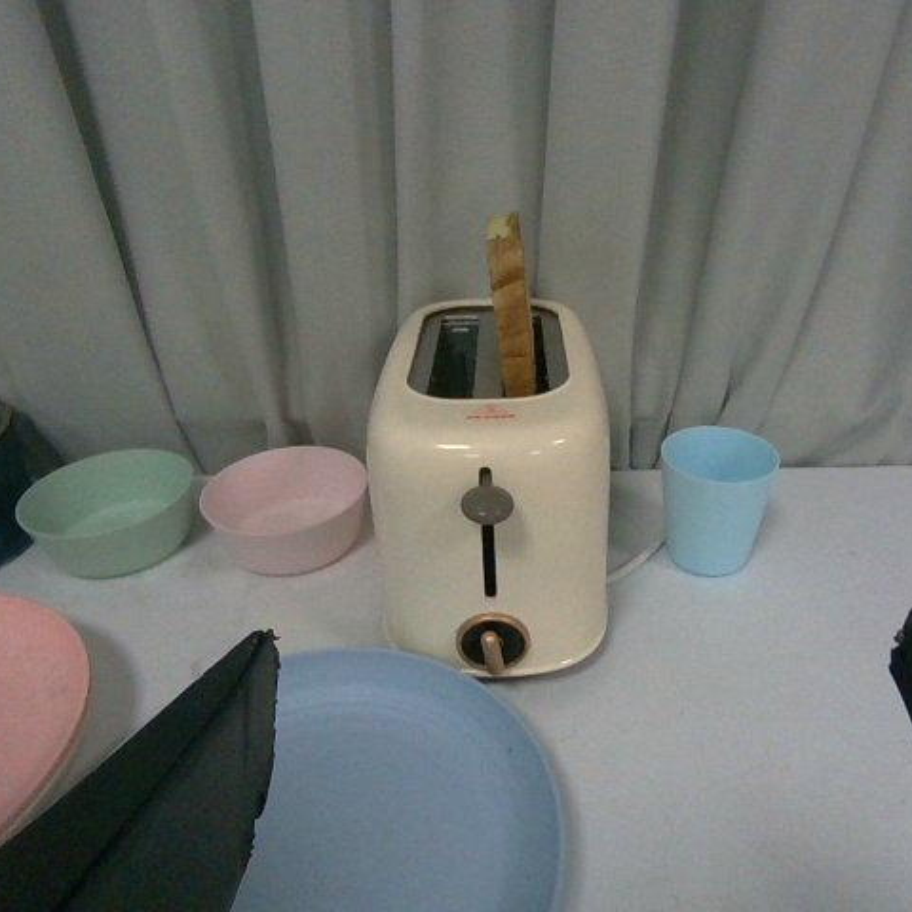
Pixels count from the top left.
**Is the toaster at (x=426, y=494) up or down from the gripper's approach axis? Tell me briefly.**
The gripper should go down.

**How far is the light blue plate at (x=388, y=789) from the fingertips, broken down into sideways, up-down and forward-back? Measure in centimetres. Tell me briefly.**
Shift 6.1 cm left, 25.8 cm down and 16.8 cm forward.

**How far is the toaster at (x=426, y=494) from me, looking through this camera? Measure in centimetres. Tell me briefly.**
Its depth is about 37.2 cm.

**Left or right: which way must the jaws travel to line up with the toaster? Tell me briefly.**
Looks like left.

